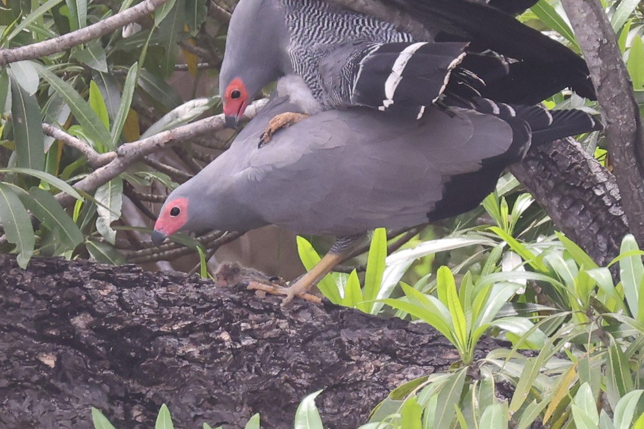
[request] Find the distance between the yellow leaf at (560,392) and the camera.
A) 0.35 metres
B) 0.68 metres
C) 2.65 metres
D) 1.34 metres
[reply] D
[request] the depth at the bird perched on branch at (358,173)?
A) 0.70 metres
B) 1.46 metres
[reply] B
